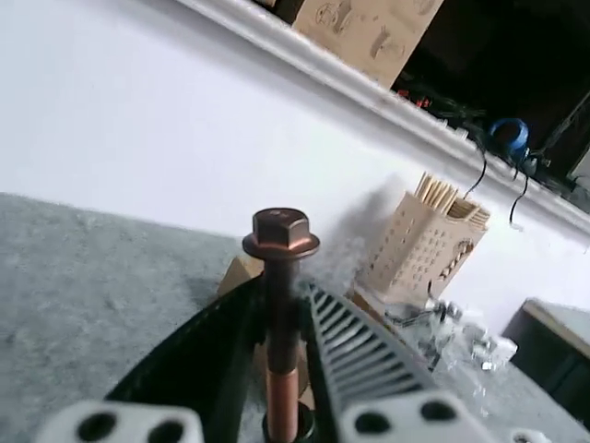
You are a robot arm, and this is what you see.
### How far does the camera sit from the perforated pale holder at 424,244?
56 cm

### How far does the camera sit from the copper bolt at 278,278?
12 cm

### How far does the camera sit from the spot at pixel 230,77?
45 cm

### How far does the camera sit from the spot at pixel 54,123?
39 cm

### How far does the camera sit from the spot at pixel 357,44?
53 cm

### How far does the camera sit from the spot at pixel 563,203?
85 cm

